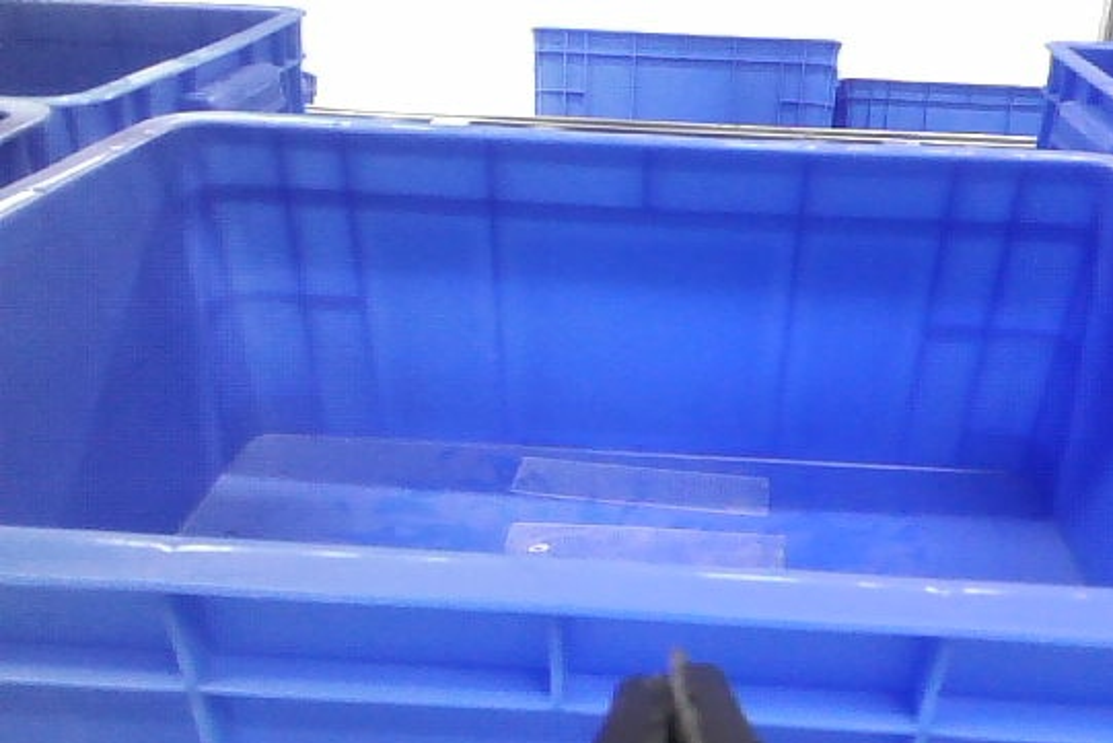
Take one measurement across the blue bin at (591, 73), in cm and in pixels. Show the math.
Real size ≈ 41.7 cm
Edges: (536, 71), (834, 84)
Apparent size = √((834 − 536)² + (84 − 71)²) = 298 px
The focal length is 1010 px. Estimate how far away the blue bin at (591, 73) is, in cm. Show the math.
Depth = focal length × real size ÷ apparent size = 1010 × 41.7 ÷ 298 = 141.3 cm
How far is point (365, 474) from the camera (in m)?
0.498
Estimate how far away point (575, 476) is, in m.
0.502
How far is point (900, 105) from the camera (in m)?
1.725
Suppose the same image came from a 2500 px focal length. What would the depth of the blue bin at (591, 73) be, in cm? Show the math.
Depth = focal length × real size ÷ apparent size = 2500 × 41.7 ÷ 298 = 349.8 cm
